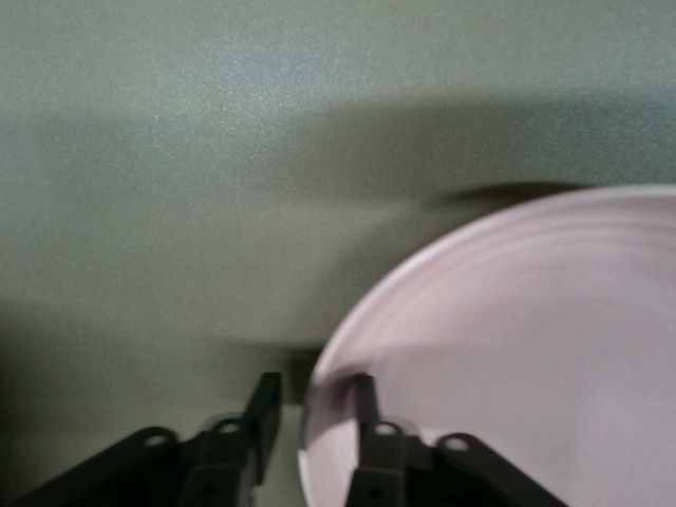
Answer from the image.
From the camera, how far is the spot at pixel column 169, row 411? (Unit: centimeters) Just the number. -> 17.6
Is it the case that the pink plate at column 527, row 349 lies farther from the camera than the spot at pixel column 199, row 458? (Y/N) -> Y.
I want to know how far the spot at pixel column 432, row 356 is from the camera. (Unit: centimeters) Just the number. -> 14.7
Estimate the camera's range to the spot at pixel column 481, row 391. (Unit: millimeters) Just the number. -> 152
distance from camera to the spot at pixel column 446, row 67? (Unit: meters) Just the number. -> 0.124
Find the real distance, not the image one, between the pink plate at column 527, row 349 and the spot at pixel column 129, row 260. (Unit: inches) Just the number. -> 6.0
